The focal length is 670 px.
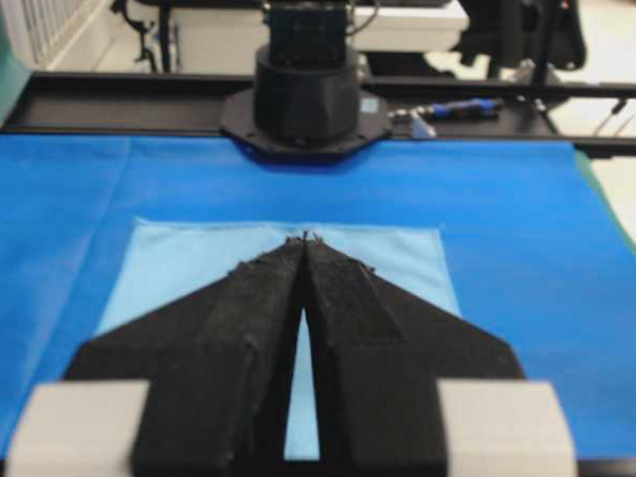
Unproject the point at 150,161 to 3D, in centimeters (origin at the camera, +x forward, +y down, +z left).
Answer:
(75.8, -8.8, 19.0)

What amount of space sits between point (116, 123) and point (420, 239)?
1.449 ft

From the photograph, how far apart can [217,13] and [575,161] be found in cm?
108.5

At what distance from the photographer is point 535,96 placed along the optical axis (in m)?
0.953

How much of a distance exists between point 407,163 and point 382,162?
0.094 ft

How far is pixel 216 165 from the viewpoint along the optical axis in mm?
755

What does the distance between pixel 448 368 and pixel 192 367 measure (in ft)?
0.095

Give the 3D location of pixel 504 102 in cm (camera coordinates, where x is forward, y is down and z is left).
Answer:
(94.3, -19.0, -25.9)

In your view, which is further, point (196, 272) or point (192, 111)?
point (192, 111)

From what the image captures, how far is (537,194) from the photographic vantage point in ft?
2.355

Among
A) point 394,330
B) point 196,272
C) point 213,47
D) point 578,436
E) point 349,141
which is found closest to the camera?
point 394,330

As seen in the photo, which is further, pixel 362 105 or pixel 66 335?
pixel 362 105

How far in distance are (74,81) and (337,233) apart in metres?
0.525

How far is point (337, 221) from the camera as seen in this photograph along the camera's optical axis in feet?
2.165

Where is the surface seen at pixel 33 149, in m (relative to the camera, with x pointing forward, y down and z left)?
(0.774, -0.104, 0.332)

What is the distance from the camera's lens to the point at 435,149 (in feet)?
2.631

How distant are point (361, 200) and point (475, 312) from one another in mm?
196

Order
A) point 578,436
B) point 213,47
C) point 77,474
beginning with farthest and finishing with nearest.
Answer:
1. point 213,47
2. point 578,436
3. point 77,474

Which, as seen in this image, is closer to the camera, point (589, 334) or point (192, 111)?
point (589, 334)

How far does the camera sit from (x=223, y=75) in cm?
95.3

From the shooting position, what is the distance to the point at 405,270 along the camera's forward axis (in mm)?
592

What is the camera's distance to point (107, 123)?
0.854m

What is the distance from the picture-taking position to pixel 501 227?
659mm
